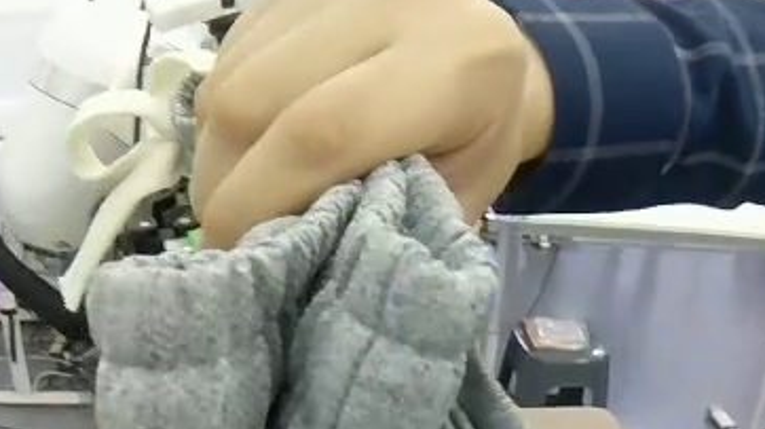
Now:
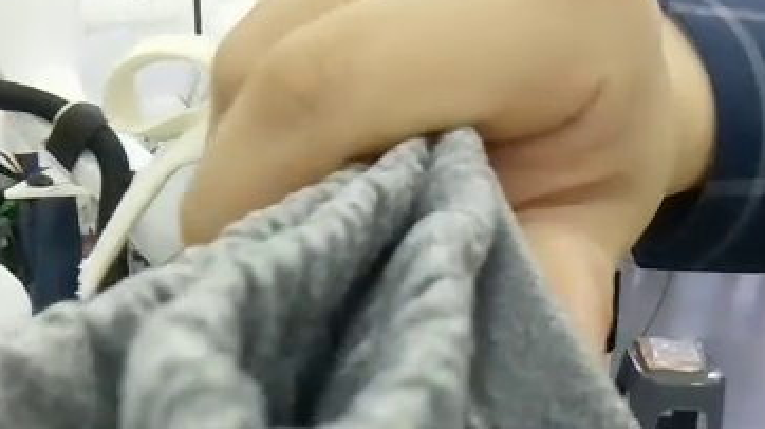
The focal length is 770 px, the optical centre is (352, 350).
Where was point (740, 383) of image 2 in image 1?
[625, 361]
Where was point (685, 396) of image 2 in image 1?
[571, 373]
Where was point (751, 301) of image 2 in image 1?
[634, 283]
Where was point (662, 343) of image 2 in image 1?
[547, 323]
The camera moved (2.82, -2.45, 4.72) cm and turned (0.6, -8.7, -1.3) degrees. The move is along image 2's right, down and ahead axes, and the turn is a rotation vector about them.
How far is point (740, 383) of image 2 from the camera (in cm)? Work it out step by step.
Same point in image 1: (625, 361)
Lens distortion: too large to triangulate
Depth ≈ 265.1 cm
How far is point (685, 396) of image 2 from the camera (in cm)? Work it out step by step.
Same point in image 1: (571, 373)
Lens distortion: too large to triangulate
Depth ≈ 193.2 cm
